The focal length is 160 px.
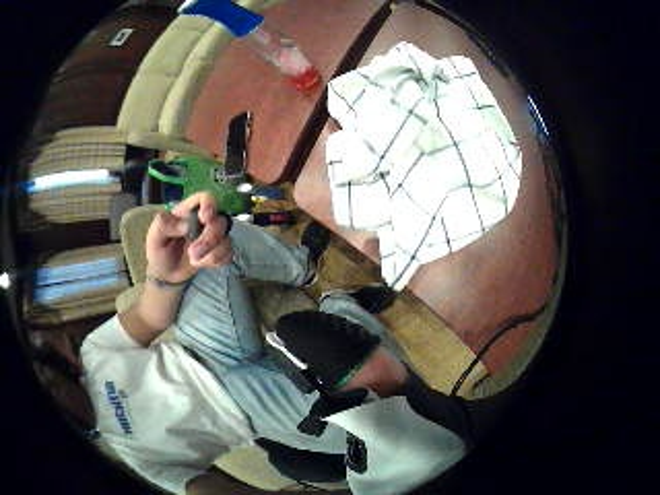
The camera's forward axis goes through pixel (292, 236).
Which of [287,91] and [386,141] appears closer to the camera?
[386,141]

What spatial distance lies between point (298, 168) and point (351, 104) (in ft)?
0.545

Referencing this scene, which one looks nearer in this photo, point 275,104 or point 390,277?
point 390,277

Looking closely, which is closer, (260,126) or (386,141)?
(386,141)

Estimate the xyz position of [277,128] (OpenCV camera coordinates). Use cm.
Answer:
(-3.0, -21.6, 28.0)

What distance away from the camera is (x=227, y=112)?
37.3cm

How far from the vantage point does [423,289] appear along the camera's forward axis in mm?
170

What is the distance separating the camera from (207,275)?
0.321 m

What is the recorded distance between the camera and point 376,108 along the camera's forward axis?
0.430ft

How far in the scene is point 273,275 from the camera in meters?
0.458

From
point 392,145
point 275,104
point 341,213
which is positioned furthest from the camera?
point 275,104

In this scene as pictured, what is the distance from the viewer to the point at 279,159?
0.930 feet

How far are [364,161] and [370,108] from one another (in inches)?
2.66

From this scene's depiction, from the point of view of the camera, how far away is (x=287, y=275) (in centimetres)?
49.7

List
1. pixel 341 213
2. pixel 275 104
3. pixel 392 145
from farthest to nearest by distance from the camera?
1. pixel 275 104
2. pixel 341 213
3. pixel 392 145

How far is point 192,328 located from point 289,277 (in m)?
0.314

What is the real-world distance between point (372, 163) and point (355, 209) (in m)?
0.054

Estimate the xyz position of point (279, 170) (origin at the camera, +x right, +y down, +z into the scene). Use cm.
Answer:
(-2.5, -12.6, 28.6)

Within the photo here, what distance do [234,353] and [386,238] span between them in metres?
0.383

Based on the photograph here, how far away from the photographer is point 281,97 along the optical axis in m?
0.267

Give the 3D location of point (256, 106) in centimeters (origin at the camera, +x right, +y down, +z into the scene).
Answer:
(-8.5, -31.3, 30.8)

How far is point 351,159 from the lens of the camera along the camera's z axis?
0.532ft

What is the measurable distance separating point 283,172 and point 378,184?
18.2 centimetres
